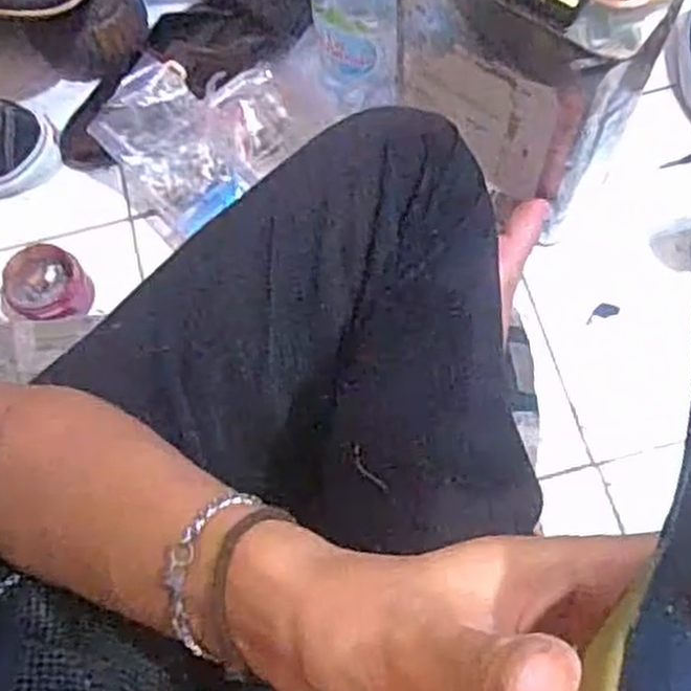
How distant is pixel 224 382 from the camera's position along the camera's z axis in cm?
48.7

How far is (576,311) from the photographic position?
65.1cm

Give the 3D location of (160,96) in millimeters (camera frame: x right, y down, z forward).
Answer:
(-143, -196, 658)

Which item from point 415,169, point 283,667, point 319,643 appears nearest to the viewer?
point 319,643

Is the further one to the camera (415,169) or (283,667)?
(415,169)

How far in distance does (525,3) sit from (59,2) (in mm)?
352

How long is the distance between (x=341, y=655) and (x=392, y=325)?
11.04 inches

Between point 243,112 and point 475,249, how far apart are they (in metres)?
0.289

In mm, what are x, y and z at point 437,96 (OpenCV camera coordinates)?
(67, -177, 584)

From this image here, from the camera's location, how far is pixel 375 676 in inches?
8.05

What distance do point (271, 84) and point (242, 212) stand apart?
9.44 inches

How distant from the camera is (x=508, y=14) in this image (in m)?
0.479

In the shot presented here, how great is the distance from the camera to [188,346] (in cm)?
49.6

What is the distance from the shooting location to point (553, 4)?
18.25 inches

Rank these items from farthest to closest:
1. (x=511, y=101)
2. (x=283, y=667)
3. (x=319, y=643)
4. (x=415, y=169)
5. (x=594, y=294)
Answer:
1. (x=594, y=294)
2. (x=511, y=101)
3. (x=415, y=169)
4. (x=283, y=667)
5. (x=319, y=643)

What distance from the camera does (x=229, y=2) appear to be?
2.354ft

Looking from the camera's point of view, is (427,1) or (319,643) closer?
(319,643)

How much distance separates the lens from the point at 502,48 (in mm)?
505

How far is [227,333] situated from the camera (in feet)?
1.612

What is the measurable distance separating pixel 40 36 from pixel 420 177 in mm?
429

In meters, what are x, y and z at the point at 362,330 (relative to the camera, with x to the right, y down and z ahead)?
(0.011, -0.009, 0.474)

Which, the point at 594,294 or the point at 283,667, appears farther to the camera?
the point at 594,294

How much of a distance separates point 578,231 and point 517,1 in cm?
24.0
